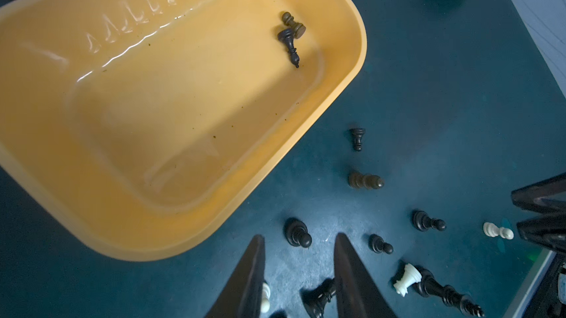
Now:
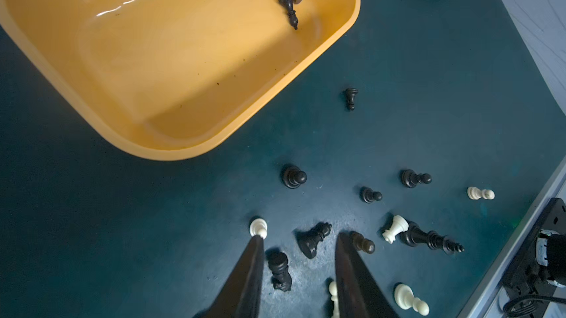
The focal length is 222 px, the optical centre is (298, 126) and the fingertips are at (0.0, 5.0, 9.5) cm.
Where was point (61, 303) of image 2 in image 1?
out of view
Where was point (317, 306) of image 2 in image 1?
out of view
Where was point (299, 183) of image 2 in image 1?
[304, 245]
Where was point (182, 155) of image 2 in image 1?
[180, 249]
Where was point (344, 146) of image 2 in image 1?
[351, 191]
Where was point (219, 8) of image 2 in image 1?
[214, 52]
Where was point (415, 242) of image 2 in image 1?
[428, 293]
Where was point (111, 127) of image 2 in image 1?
[94, 231]
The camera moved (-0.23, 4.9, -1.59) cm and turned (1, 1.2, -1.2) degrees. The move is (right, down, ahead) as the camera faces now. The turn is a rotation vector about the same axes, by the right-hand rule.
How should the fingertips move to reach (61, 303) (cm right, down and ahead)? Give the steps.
Match in image 1: out of view, so can't triangulate
Depth ≈ 15.0 cm
Right of the camera ≈ -16.1 cm
Down from the camera ≈ 11.3 cm
From the fingertips = (right, down, depth) - fingertips = (-16.1, 11.3, 15.0) - (0.0, 5.0, 9.5) = (-16.1, 6.3, 5.5) cm
Between the fingers? no
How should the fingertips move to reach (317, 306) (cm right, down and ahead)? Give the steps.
Match in image 1: out of view, so can't triangulate
Depth ≈ 20.8 cm
Right of the camera ≈ 1.7 cm
Down from the camera ≈ 15.8 cm
From the fingertips = (right, down, depth) - fingertips = (1.7, 15.8, 20.8) - (0.0, 5.0, 9.5) = (1.7, 10.8, 11.3) cm
Between the fingers? no
